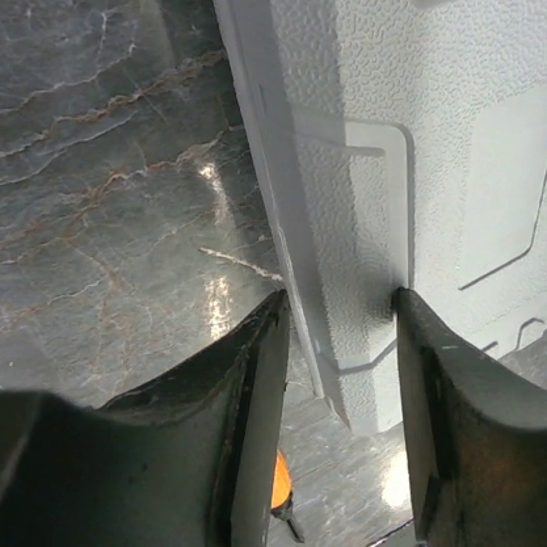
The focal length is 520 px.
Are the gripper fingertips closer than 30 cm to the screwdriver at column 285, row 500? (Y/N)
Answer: Y.
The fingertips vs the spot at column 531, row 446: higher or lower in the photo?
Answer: Higher.
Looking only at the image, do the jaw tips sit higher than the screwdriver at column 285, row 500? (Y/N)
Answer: Y.
